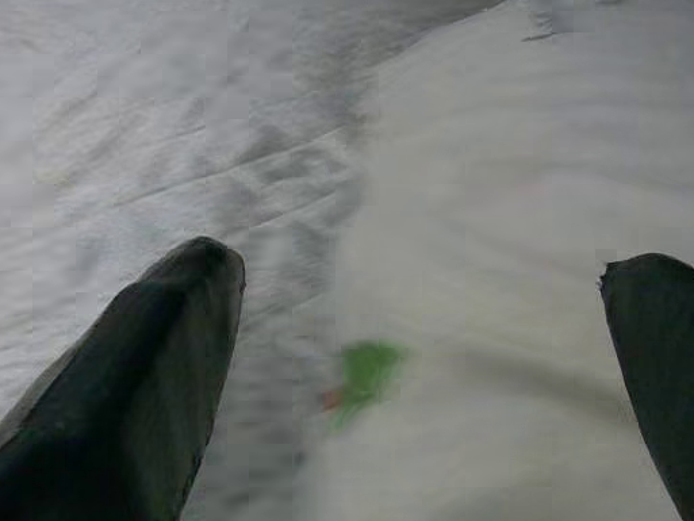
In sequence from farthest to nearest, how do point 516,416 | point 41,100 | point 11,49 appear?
point 11,49 → point 41,100 → point 516,416

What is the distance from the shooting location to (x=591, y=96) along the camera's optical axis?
0.26 meters

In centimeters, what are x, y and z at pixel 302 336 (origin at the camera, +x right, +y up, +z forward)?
(-3.0, -5.1, 38.0)

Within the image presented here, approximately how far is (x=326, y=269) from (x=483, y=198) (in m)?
0.21

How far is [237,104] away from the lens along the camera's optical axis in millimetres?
686

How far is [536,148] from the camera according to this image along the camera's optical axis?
24.7 centimetres

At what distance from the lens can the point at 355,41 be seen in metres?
0.87

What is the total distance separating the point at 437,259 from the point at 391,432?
0.08 metres

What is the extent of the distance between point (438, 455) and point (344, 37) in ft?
2.75

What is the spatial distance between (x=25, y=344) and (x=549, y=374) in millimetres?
345

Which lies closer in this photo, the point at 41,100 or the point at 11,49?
the point at 41,100

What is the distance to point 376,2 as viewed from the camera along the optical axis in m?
1.07

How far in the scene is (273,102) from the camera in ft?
2.26

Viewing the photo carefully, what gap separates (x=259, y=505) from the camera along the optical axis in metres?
0.29

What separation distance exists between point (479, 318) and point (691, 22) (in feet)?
0.81

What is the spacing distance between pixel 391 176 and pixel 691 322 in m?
0.25

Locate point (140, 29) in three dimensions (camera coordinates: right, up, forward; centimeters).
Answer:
(-34.7, 38.9, 93.5)

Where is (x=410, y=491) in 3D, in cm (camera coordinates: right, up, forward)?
(2.0, -7.2, 17.4)

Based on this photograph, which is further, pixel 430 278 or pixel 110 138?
pixel 110 138

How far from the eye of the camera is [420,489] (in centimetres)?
17.1

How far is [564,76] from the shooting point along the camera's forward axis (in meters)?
0.28

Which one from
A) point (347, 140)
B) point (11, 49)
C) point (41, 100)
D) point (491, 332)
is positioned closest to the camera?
point (491, 332)

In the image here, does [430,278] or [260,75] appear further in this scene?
[260,75]
